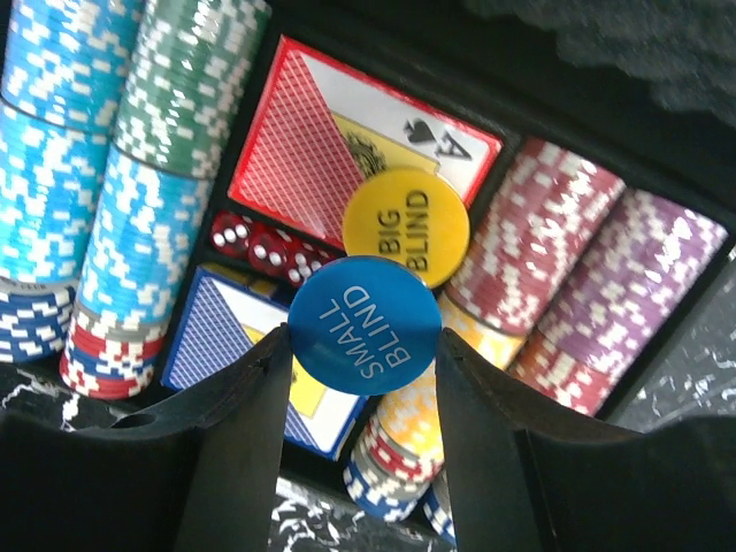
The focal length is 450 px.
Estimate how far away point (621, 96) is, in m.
0.147
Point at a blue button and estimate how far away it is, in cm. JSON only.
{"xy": [363, 316], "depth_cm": 14.0}
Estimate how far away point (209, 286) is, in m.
0.194
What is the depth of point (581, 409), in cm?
18.5
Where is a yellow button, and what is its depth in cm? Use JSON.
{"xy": [405, 217], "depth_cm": 17.6}
